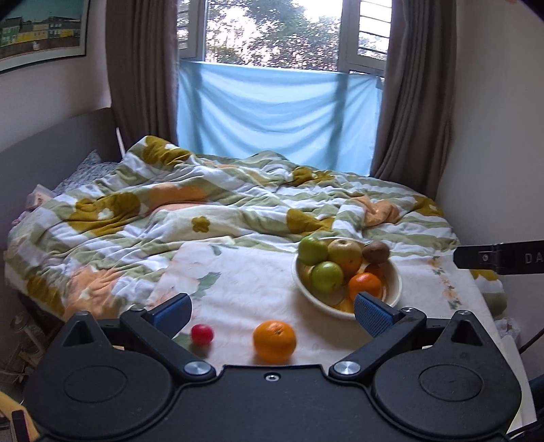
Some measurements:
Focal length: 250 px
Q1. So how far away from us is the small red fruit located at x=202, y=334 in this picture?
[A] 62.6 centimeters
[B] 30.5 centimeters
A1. [B] 30.5 centimeters

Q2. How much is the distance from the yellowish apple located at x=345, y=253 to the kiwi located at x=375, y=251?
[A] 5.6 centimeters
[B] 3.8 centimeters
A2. [A] 5.6 centimeters

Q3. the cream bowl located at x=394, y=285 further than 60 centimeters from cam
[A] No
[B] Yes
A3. [A] No

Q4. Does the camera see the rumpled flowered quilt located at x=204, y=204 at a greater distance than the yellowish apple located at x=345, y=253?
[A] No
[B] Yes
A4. [B] Yes

